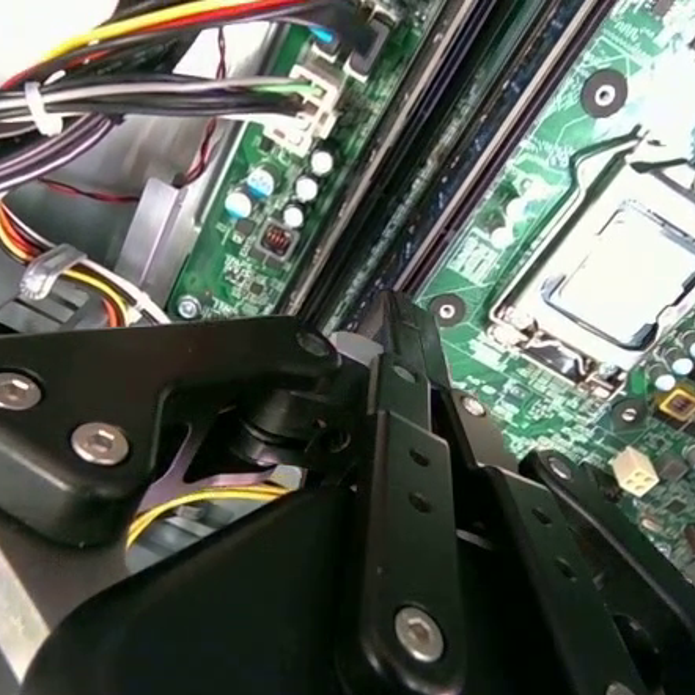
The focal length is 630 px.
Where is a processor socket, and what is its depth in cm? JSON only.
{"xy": [632, 250], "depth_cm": 18.0}
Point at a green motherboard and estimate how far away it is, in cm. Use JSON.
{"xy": [283, 187], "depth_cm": 18.3}
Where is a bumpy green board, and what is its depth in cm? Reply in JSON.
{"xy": [692, 101], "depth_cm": 16.2}
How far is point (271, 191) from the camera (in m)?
0.177
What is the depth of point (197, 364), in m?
0.097
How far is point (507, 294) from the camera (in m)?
0.192
